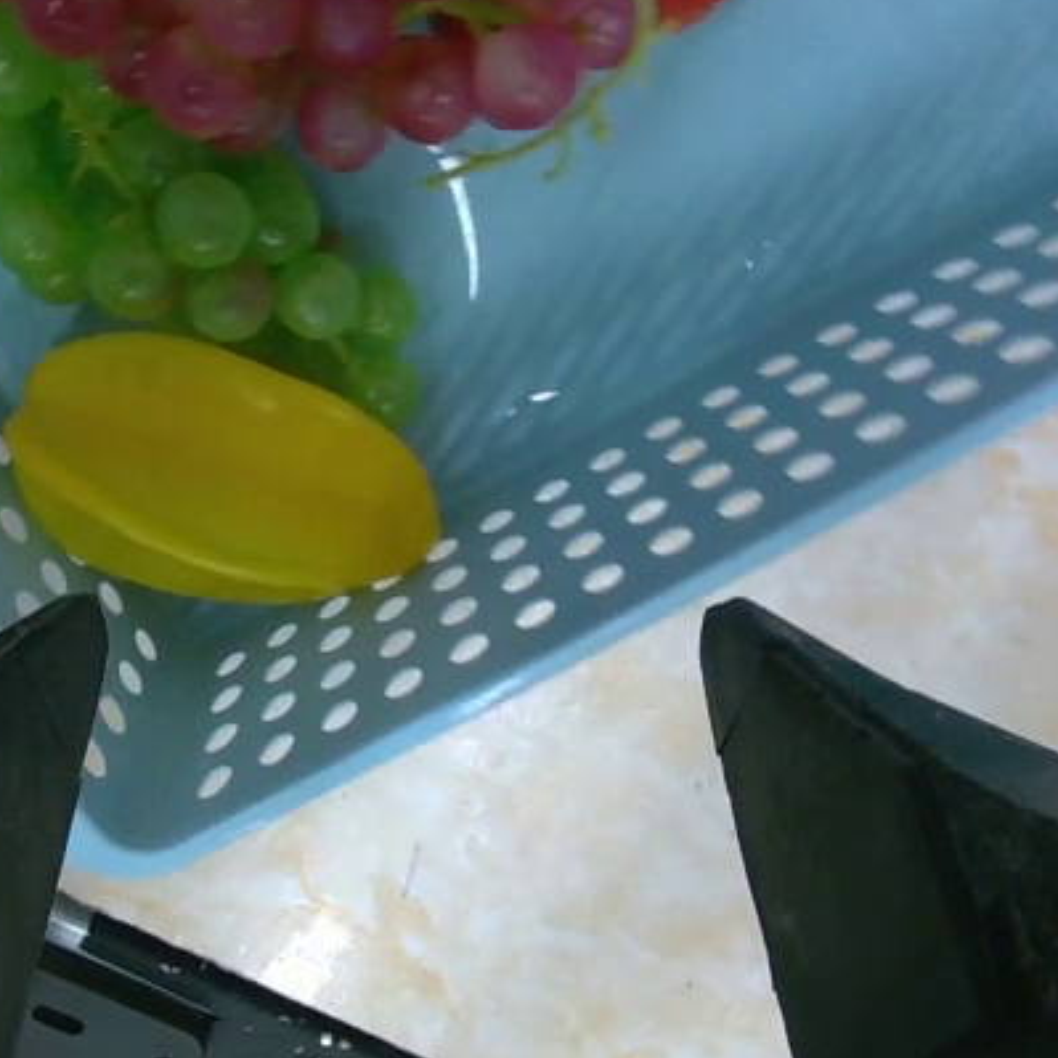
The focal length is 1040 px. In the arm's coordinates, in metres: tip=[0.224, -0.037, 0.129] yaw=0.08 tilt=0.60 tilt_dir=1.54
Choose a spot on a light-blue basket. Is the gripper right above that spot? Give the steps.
Light-blue basket: pixel (918, 192)
Spot straight below the gripper: (382, 480)
Offset right in the image ≈ 0.131 m
Offset up in the image ≈ 0.061 m
Image right, in the arm's axes = (cos(yaw), sin(yaw)) = (cos(0.08), sin(0.08)) = (0.997, 0.080)
Image up, in the arm's axes = (-sin(yaw), cos(yaw)) = (-0.080, 0.997)
Move = offset right × image right + offset up × image up = 0.131 × (0.997, 0.080) + 0.061 × (-0.080, 0.997) = (0.126, 0.071) m
New position = tip + move = (0.224, -0.037) + (0.126, 0.071) = (0.350, 0.034) m
Distance to move = √(0.126² + 0.071²) = 0.145 m
Lined up (within 0.02 m)? 0.145 ≥ 0.02, so no
